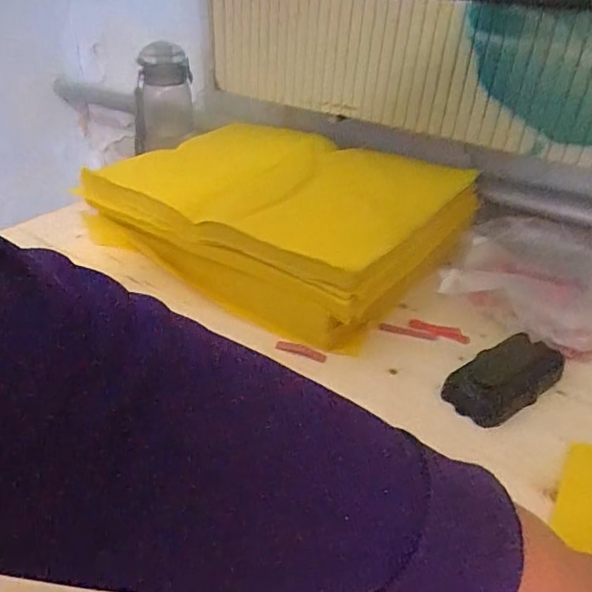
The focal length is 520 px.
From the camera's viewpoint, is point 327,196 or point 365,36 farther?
point 365,36

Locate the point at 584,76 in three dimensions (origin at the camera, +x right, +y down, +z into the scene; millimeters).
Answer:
(280, -213, 509)

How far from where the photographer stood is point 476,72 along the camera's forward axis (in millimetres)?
564

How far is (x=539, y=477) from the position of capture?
14.22 inches

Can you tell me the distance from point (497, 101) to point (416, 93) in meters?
0.092

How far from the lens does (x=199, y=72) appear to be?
87.2 centimetres

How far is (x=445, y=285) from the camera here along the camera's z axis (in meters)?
0.461

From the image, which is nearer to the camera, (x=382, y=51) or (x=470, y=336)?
(x=470, y=336)

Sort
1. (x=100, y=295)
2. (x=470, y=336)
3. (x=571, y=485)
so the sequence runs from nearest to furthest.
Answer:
1. (x=100, y=295)
2. (x=571, y=485)
3. (x=470, y=336)

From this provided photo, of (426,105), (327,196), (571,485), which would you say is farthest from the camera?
(426,105)

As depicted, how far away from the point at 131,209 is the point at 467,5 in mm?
416

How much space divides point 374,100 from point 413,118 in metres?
0.055

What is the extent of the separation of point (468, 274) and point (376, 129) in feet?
0.869

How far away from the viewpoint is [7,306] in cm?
19.0

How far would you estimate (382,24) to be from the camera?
23.33 inches

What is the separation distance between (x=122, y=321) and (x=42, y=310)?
0.030m

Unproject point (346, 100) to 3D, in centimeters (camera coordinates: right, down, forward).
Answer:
(6.3, -24.8, 65.2)

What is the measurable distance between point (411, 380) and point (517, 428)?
8.8 cm

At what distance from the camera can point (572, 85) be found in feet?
1.696

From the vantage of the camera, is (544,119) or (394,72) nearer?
(544,119)

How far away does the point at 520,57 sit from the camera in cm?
53.2

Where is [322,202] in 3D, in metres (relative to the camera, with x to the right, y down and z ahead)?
(0.027, -0.096, 0.529)

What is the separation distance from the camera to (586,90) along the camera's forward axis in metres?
0.513
